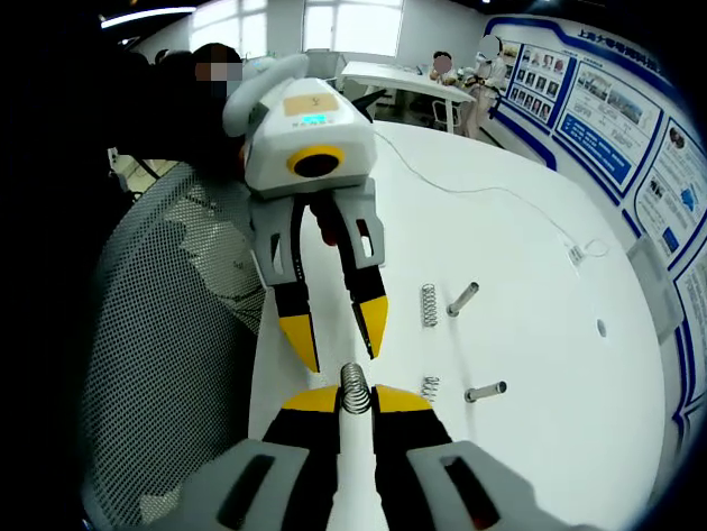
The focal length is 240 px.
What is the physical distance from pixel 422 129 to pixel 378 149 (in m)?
0.262

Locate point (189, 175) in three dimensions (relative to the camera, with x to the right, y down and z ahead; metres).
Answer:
(-0.175, -0.098, 0.195)

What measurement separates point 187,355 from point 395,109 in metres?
3.657

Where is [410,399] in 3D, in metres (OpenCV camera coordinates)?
(0.023, 0.054, 0.084)

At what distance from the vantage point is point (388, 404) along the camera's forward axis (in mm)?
82

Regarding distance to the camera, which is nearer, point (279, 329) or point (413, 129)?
point (279, 329)

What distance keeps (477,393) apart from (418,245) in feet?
0.692

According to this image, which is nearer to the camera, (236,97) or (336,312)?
(236,97)

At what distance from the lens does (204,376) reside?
18.0 cm

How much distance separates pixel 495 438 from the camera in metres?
0.172

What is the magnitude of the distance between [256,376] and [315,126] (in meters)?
0.223

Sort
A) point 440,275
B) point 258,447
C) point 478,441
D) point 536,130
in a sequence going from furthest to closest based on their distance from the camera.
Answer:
point 536,130, point 440,275, point 478,441, point 258,447

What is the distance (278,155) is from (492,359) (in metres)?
0.287

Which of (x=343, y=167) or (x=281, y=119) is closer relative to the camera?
(x=281, y=119)

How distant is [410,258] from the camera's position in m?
0.310

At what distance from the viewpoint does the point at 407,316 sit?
260 millimetres

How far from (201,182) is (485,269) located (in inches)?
15.24

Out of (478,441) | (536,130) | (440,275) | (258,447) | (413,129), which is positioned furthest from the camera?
(536,130)

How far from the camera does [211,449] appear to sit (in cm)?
14.7

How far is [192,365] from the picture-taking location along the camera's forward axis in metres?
0.171

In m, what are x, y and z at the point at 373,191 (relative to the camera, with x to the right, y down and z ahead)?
(0.014, -0.052, 0.159)

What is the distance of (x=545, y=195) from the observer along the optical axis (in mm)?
503

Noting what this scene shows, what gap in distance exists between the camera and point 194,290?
0.646 feet
